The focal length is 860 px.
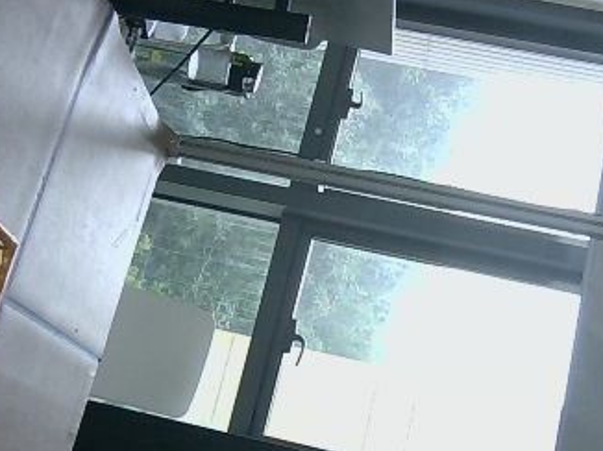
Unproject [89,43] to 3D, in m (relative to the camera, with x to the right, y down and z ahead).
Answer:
(-0.267, -0.229, 1.104)

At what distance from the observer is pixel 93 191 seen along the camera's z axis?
121.3 centimetres

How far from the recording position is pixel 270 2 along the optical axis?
138.1 centimetres

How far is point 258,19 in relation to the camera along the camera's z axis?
1.261m

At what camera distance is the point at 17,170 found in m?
0.972

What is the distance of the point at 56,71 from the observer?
1.027m

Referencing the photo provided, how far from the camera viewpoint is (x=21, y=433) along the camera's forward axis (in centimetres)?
112.1

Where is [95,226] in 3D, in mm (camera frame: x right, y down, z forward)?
(-298, 2, 1246)

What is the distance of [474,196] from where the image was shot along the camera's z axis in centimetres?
139.8

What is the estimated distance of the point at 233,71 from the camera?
1.487m

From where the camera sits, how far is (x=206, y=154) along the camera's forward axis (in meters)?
1.451
